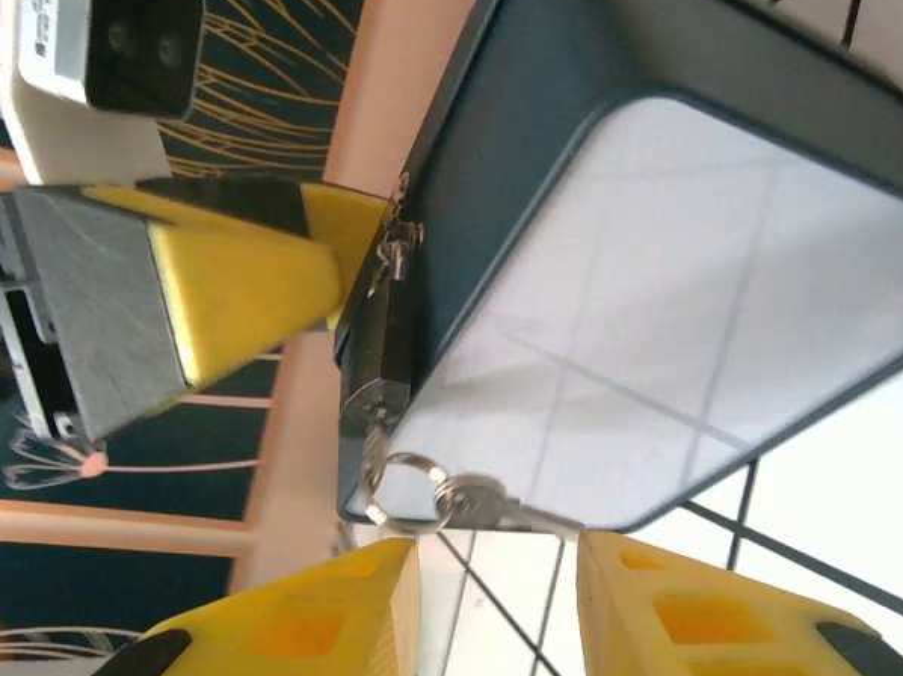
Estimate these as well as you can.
What is the depth value of the padlock at pixel column 373, row 399? A rough figure will do. Answer: About 5 in.
What is the depth value of the blue box at pixel column 680, row 252? A rough figure will do. Answer: About 5 in.
Does the padlock at pixel column 373, row 399 lie left or right of the jaws? Answer: Left.
in the cam frame, jaws up or down toward the blue box at pixel column 680, row 252 Answer: Up.
